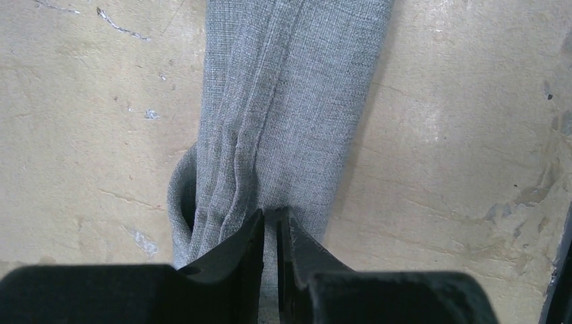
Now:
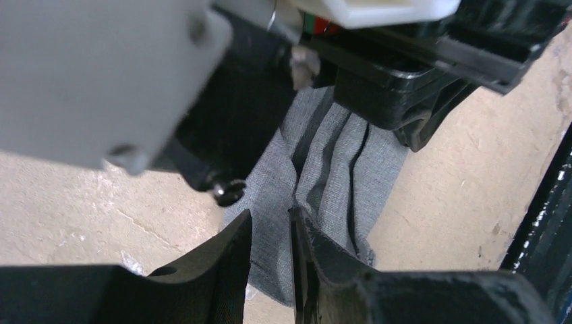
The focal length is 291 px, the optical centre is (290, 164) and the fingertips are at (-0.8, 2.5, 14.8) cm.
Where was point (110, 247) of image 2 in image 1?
[111, 223]
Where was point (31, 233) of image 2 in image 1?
[58, 228]
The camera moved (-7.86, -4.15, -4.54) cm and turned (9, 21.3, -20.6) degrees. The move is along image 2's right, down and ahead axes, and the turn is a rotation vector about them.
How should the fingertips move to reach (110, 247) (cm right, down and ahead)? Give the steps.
In image 1: (111, 223)
Lens distortion: small
With the camera's turn undone = (111, 223) rotated by (-9, -21.3, 20.6) degrees = (-132, 183)
Shift in x = -132 - 110 = -242 px
Pixels from centre = -132 - 290 = -422 px
Depth = (focal length * move right - pixels from centre * move ahead) / shift = (291 * (-7.86) - (-422) * (-4.54)) / (-242) = (-2287.26 - 1915.88) / (-242) = -4203.14 / (-242) = 17.4 cm
Right of the camera = (x - centre x) * depth / focal length = (110 - 290) * 17.4 / 291 = -10.8 cm
Down from the camera = (y - centre y) * depth / focal length = (247 - 164) * 17.4 / 291 = 5.0 cm
Offset = (right, down, depth) - fingertips = (-10.8, 5.0, 17.4) - (-0.8, 2.5, 14.8) = (-10.0, 2.5, 2.6) cm
Is that point where the fingertips would close? no
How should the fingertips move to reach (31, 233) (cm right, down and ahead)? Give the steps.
In image 1: (58, 228)
Lens distortion: small
With the camera's turn undone = (58, 228) rotated by (-9, -21.3, 20.6) degrees = (-253, 160)
Shift in x = -253 - 31 = -284 px
Pixels from centre = -253 - 290 = -543 px
Depth = (focal length * move right - pixels from centre * move ahead) / shift = (291 * (-7.86) - (-543) * (-4.54)) / (-284) = (-2287.26 - 2465.22) / (-284) = -4752.48 / (-284) = 16.7 cm
Right of the camera ~ -15.1 cm
Down from the camera ~ 4.0 cm
Offset = (right, down, depth) - fingertips = (-15.1, 4.0, 16.7) - (-0.8, 2.5, 14.8) = (-14.3, 1.5, 1.9) cm
Is that point where the fingertips would close? no
